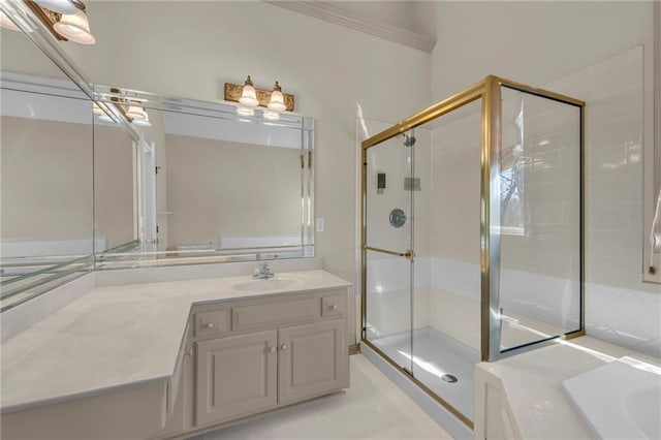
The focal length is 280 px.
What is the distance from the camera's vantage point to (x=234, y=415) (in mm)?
1493

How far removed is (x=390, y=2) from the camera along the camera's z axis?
8.91ft

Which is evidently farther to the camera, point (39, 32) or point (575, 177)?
point (575, 177)

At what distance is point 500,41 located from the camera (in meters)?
2.07

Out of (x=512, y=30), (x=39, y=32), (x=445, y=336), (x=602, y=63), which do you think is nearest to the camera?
(x=39, y=32)

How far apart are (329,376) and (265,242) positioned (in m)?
1.01

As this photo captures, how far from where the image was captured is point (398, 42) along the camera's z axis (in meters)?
2.56

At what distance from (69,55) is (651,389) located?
3010 millimetres

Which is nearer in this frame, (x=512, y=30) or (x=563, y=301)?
(x=563, y=301)

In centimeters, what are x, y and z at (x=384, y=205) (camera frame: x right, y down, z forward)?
(47, -13, 243)

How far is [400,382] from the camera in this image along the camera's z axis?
1934 millimetres

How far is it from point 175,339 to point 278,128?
5.47 feet

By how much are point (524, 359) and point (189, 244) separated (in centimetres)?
199

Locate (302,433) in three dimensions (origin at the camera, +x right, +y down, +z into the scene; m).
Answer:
(-0.15, 1.16, 1.53)

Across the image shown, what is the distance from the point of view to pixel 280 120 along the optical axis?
2.16 meters

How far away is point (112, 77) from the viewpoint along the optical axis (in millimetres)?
1721

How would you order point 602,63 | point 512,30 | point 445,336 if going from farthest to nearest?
point 445,336 > point 512,30 > point 602,63

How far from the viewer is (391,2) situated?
2721 millimetres

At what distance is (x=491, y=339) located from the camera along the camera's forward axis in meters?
1.32

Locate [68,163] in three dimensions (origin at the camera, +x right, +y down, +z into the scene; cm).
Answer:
(-126, -27, 135)

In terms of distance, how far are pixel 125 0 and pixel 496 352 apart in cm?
288

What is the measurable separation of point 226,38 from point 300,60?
21.3 inches

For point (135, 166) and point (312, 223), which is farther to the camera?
point (312, 223)
